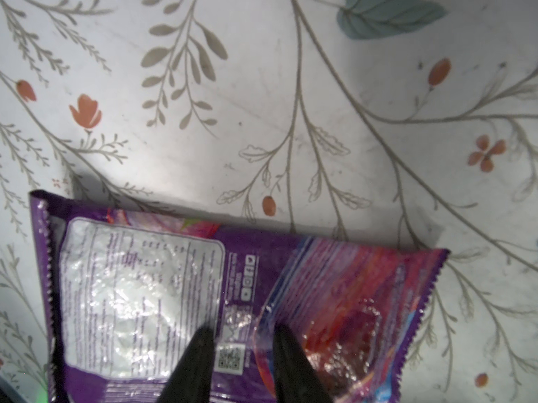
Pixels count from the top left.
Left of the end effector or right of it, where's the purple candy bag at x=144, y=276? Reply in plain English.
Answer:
Left, that's it.
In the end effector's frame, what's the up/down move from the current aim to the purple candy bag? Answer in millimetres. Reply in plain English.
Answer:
Around 25 millimeters up, I think.
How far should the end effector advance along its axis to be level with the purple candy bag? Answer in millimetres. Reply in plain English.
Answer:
The purple candy bag: 7 millimeters.
